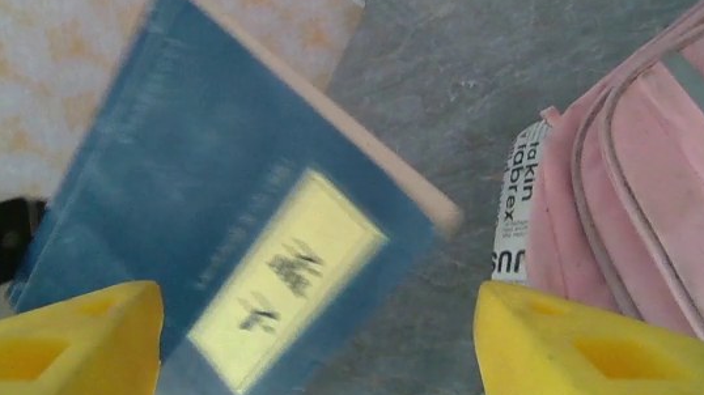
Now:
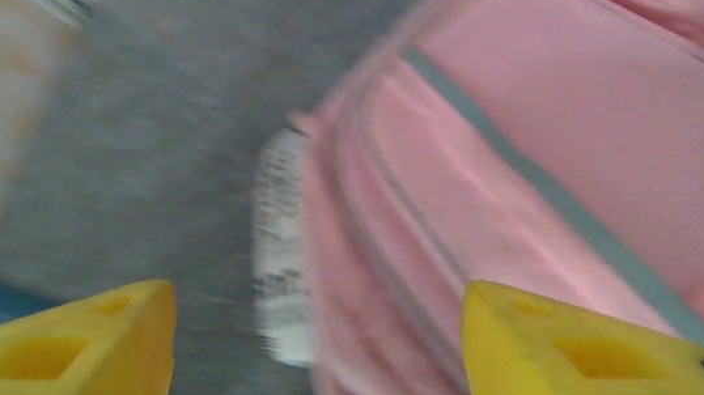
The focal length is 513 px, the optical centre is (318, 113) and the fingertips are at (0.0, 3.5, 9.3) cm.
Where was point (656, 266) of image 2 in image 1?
out of view
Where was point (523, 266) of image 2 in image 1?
out of view
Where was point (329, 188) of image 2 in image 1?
[561, 182]
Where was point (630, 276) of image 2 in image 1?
out of view
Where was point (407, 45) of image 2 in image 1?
[673, 47]
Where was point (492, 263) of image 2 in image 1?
out of view
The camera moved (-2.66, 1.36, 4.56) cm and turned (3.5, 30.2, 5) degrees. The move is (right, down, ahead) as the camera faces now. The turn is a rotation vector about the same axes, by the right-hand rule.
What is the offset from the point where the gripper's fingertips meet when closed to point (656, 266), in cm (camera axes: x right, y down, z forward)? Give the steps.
Match in image 1: out of view, so can't triangulate
Depth by eye: about 18.2 cm
Right of the camera: about 12.2 cm
Down from the camera: about 5.5 cm
From the fingertips = (right, down, depth) - fingertips = (12.2, 5.5, 18.2) - (0.0, 3.5, 9.3) = (12.2, 2.0, 8.9) cm
If I closed now, would that point be between the fingertips? no
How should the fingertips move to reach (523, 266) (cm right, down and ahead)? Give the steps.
Match in image 1: out of view, so can't triangulate
Depth by eye: about 20.5 cm
Right of the camera = (x - centre x) * depth / focal length = (523 - 318) * 20.5 / 513 = 8.2 cm
Down from the camera = (y - centre y) * depth / focal length = (266 - 113) * 20.5 / 513 = 6.1 cm
From the fingertips = (right, down, depth) - fingertips = (8.2, 6.1, 20.5) - (0.0, 3.5, 9.3) = (8.2, 2.6, 11.2) cm
If I closed now, would that point be between the fingertips? no
